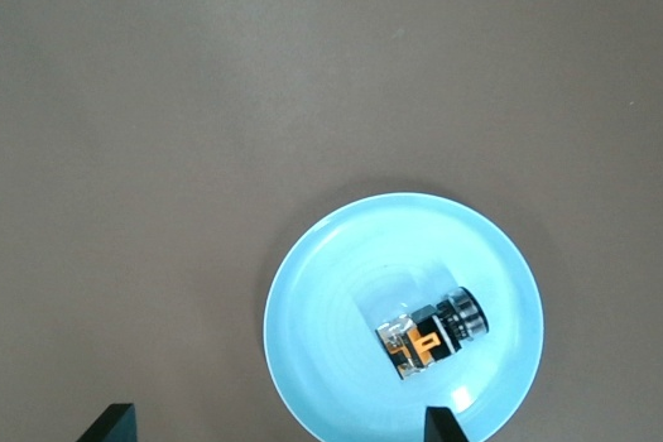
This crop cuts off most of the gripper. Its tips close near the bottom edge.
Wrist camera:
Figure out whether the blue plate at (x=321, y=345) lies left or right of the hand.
right

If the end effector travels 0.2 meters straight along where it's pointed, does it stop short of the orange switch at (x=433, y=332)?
No.

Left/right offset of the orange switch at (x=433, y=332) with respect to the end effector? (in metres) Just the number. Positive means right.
+0.088

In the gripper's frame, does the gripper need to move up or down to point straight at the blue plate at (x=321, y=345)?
down

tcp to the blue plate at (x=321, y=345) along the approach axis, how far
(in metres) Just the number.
0.177

